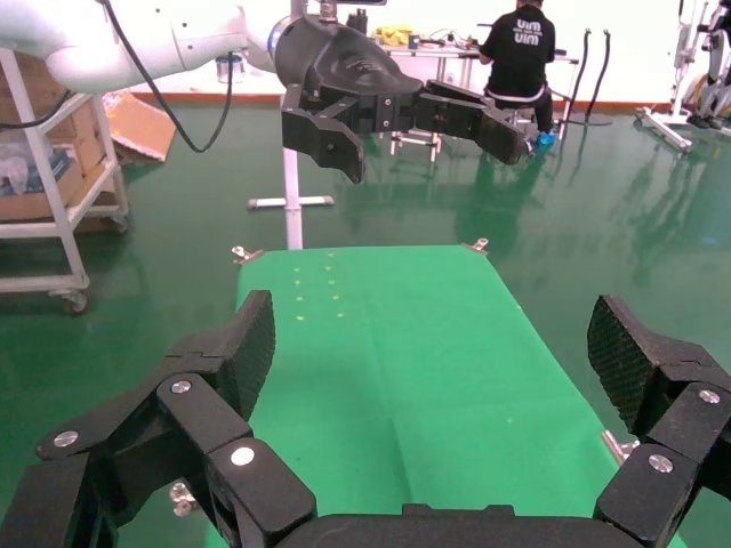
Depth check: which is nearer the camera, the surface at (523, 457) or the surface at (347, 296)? the surface at (523, 457)
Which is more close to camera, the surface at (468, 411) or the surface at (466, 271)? the surface at (468, 411)
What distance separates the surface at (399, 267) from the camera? around 115.6 centimeters
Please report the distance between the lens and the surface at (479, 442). around 73.6 centimeters
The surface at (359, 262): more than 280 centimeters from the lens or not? no
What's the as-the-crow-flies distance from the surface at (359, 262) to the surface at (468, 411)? around 50.2 centimeters
